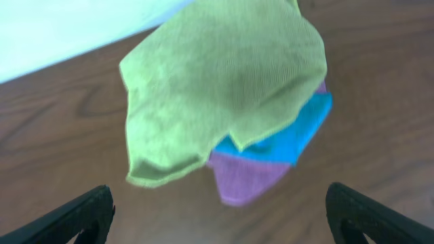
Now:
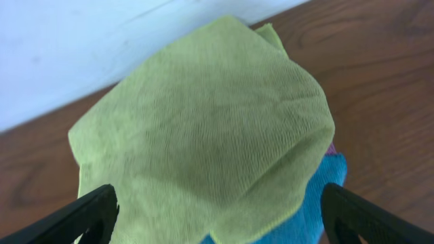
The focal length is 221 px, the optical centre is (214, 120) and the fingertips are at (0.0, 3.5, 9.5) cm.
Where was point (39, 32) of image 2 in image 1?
out of view
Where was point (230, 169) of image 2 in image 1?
[248, 89]
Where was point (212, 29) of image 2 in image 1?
out of view
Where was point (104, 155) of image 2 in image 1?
[149, 82]
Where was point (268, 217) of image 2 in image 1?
[271, 124]
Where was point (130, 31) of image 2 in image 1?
out of view
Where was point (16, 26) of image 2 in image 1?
out of view
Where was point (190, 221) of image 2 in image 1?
[218, 123]
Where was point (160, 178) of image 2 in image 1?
[198, 93]
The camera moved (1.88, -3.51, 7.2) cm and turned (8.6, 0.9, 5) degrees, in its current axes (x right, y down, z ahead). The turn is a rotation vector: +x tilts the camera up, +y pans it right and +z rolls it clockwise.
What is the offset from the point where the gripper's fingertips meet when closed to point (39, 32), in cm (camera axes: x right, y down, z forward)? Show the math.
Match in image 1: out of view, so can't triangulate
Depth by eye ≈ 20.5 cm
Right of the camera ≈ -16.5 cm
Down from the camera ≈ -8.4 cm
From the fingertips = (right, down, depth) − fingertips = (-16.5, -8.4, 20.5) − (0.0, 3.5, 9.5) = (-16.5, -11.9, 11.0) cm
If I closed now, would that point be between the fingertips? no
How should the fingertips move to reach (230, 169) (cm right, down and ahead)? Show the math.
Match in image 1: (248, 89)
Lens distortion: small
With the camera's turn undone = (248, 89) rotated by (-8.6, -0.9, -5) degrees = (243, 120)
Parallax in y = 120 − 169 = -49 px
Pixels from centre = 120 − 120 = 0 px
Depth = (focal length × move down − pixels from centre × move ahead) ÷ parallax = (221 × (-3.51) − 0 × 7.2) ÷ (-49) = (-775.71 − 0) ÷ (-49) = -775.71 ÷ (-49) = 15.8 cm
Right of the camera = (x − centre x) × depth ÷ focal length = (230 − 214) × 15.8 ÷ 221 = 1.1 cm
Down from the camera = (y − centre y) × depth ÷ focal length = (169 − 120) × 15.8 ÷ 221 = 3.5 cm
From the fingertips = (right, down, depth) − fingertips = (1.1, 3.5, 15.8) − (0.0, 3.5, 9.5) = (1.1, 0.0, 6.3) cm
If I closed now, would that point be between the fingertips? no
